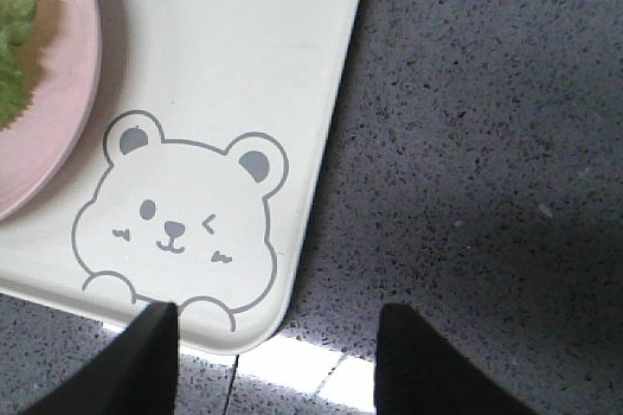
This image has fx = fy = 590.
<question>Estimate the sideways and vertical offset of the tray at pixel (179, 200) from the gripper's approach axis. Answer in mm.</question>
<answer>The in-plane displacement from the gripper axis to the tray at pixel (179, 200) amounts to 51 mm to the left and 40 mm down.</answer>
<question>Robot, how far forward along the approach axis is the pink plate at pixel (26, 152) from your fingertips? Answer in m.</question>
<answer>0.219 m ahead.</answer>
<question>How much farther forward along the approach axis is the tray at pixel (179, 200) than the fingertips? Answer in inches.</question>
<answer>7.4 in forward.</answer>
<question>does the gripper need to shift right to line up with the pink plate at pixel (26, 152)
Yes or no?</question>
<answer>no</answer>
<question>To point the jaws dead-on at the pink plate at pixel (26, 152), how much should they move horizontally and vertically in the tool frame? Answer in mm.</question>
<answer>It's 140 mm to the left and 22 mm down in the gripper's frame.</answer>
